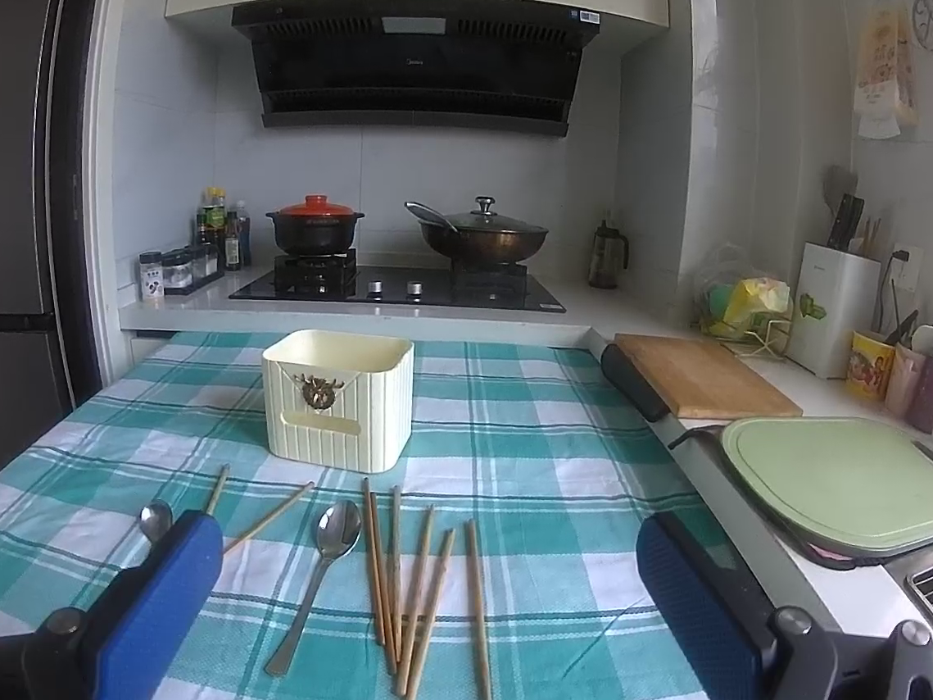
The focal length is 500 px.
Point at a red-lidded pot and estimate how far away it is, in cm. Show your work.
Pixel: (314, 227)
Edges: (273, 227), (355, 223)
Span in the image = √((355 - 273)² + (227 - 223)²) = 82 px
Actual span ≈ 20.6 cm
Distance = focal length × actual span / span in the image = 500 × 20.6 / 82 = 125.6 cm
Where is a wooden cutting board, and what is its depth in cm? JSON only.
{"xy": [697, 375], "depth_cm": 67.9}
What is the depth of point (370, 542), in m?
0.454
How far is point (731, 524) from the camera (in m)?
0.428
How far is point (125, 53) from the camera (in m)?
0.816
